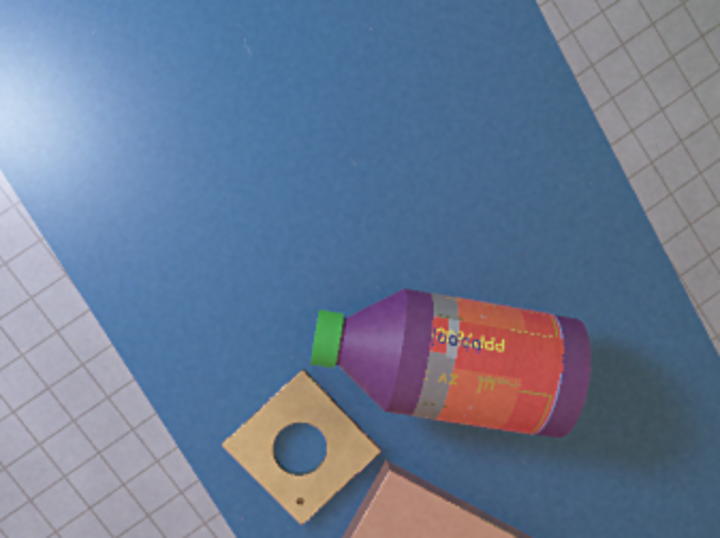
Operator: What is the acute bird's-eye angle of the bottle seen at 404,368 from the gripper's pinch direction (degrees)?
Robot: About 11°.
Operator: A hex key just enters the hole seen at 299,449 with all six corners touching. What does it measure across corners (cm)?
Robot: About 3.2 centimeters.
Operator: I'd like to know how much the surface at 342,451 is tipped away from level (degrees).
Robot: About 0°.
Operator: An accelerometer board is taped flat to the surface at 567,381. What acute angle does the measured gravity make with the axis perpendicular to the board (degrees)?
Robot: About 2°.
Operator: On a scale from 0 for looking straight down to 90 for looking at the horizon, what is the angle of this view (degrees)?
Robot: About 3°.
